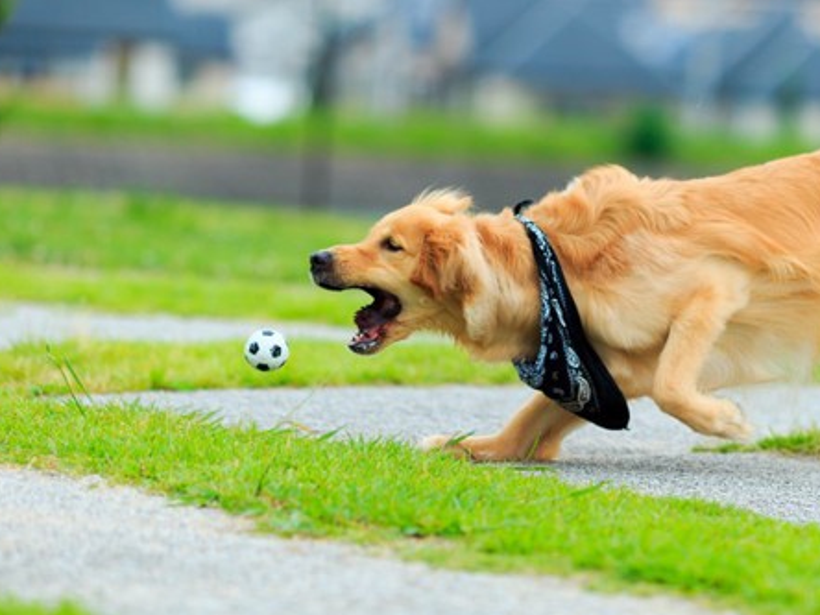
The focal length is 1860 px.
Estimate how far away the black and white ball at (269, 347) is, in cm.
876.6
